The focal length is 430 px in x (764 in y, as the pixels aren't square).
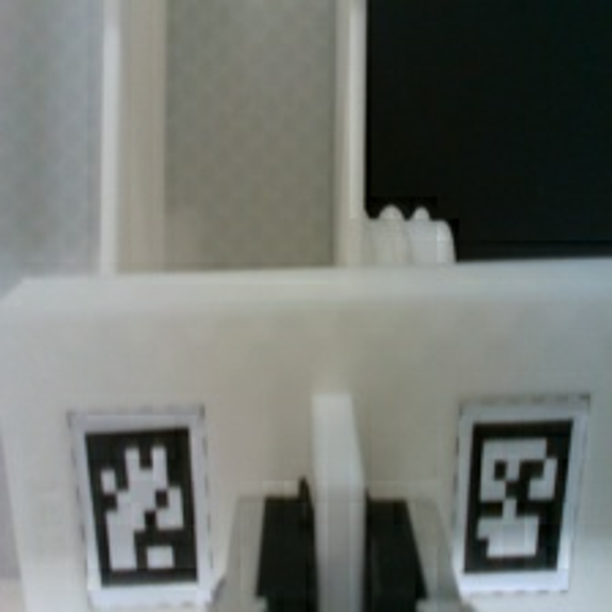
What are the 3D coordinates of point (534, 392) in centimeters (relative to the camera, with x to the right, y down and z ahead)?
(4.0, 0.9, 7.8)

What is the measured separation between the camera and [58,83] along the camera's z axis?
14.7 centimetres

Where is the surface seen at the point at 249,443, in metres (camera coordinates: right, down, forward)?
(-0.011, 0.015, 0.079)

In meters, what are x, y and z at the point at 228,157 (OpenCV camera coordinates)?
(-0.028, -0.028, 0.149)

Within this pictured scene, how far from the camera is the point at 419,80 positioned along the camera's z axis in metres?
0.15

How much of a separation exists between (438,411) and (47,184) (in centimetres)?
13.6

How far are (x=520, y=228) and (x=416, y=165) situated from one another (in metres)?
0.04

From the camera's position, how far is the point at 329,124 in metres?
0.15

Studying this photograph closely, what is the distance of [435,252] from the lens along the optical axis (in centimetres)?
11.7

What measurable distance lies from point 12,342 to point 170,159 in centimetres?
8.0

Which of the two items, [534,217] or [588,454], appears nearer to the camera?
[588,454]

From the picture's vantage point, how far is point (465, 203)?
0.501 feet

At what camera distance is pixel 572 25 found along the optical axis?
0.15 meters

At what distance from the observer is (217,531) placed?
0.08 meters

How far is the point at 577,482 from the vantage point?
3.20 inches

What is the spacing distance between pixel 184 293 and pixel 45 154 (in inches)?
4.04

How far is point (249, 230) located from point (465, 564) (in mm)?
94

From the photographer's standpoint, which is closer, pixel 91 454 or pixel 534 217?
pixel 91 454

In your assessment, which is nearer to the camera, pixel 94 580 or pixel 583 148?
pixel 94 580

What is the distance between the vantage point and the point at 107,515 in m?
0.08

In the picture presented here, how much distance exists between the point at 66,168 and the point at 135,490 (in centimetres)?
9.5
